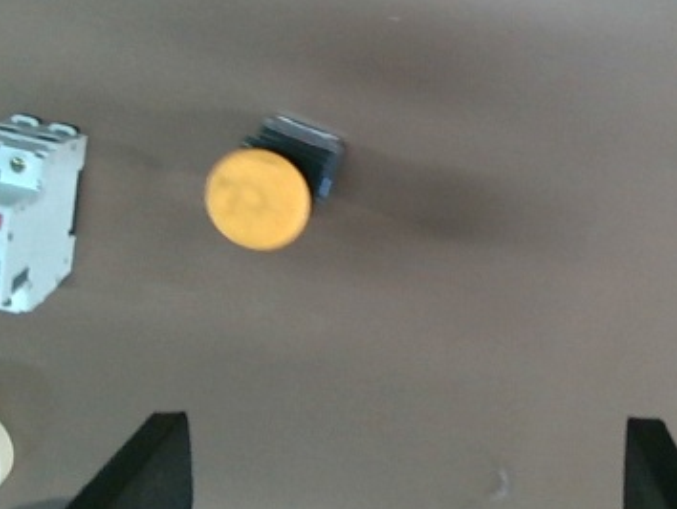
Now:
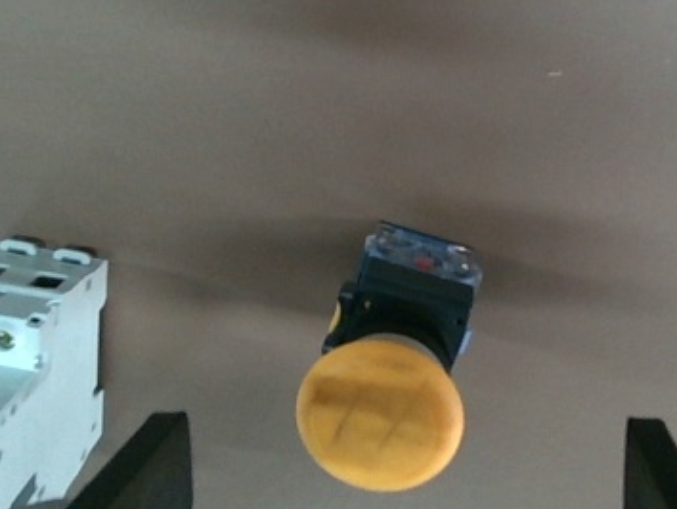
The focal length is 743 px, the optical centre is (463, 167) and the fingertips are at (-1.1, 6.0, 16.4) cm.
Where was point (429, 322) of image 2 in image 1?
[299, 161]
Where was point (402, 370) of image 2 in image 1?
[272, 166]
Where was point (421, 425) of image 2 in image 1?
[282, 202]
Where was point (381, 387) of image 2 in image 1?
[258, 176]
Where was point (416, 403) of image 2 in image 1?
[280, 187]
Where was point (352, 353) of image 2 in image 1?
[241, 155]
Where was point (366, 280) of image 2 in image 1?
[260, 137]
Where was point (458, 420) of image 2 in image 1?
[305, 200]
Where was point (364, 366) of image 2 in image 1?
[248, 162]
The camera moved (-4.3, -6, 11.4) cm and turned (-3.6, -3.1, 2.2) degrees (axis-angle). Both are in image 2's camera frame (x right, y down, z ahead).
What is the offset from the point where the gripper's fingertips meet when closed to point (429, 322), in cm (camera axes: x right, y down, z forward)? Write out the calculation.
Match in image 1: (299, 161)
Lens distortion: small
Without the rotation = (299, 161) rotated by (3.6, 3.1, -2.2) degrees = (339, 120)
Shift in y = 120 - 322 = -202 px
Pixels from centre = 120 - 167 = -47 px
Depth = (focal length * move down - pixels from centre * move ahead) / shift = (743 * (-6) - (-47) * 11.4) / (-202) = (-4458 - (-535.8)) / (-202) = -3922.2 / (-202) = 19.4 cm
Right of the camera = (x - centre x) * depth / focal length = (429 - 463) * 19.4 / 743 = -0.9 cm
Down from the camera = (y - centre y) * depth / focal length = (322 - 167) * 19.4 / 743 = 4.0 cm
Offset = (right, down, depth) - fingertips = (-0.9, 4.0, 19.4) - (-1.1, 6.0, 16.4) = (0.2, -2.0, 3.0) cm
Would the fingertips close on that exact spot? no
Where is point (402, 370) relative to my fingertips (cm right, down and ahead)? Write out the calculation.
Match in image 1: (272, 166)
Lens distortion: small
Without the rotation = (272, 166) rotated by (3.6, 3.1, -2.2) degrees = (313, 126)
Shift in y = 126 - 370 = -244 px
Pixels from centre = 126 - 167 = -41 px
Depth = (focal length * move down - pixels from centre * move ahead) / shift = (743 * (-6) - (-41) * 11.4) / (-244) = (-4458 - (-467.4)) / (-244) = -3990.6 / (-244) = 16.4 cm
Right of the camera = (x - centre x) * depth / focal length = (402 - 463) * 16.4 / 743 = -1.3 cm
Down from the camera = (y - centre y) * depth / focal length = (370 - 167) * 16.4 / 743 = 4.5 cm
Offset = (right, down, depth) - fingertips = (-1.3, 4.5, 16.4) - (-1.1, 6.0, 16.4) = (-0.2, -1.5, 0.0) cm
Would the fingertips close on that exact spot? maybe
